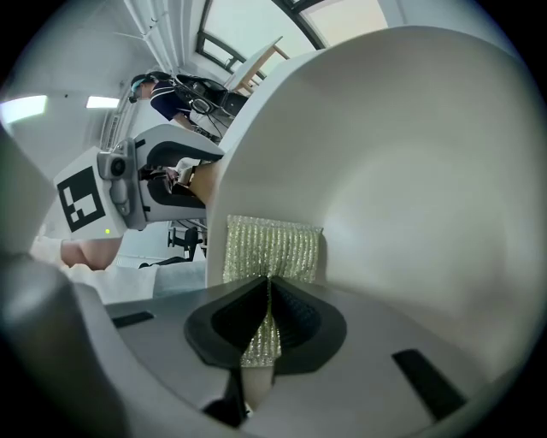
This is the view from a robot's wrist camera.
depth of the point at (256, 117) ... 4.3 inches.
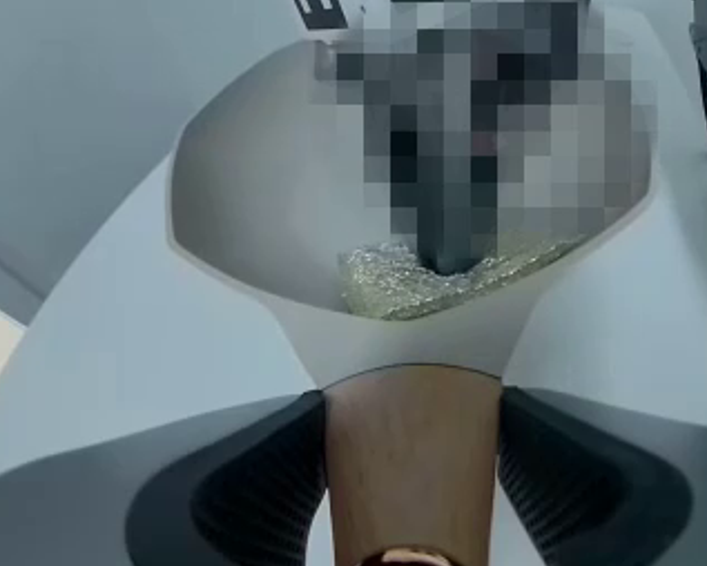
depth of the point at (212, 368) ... 9.4 inches.
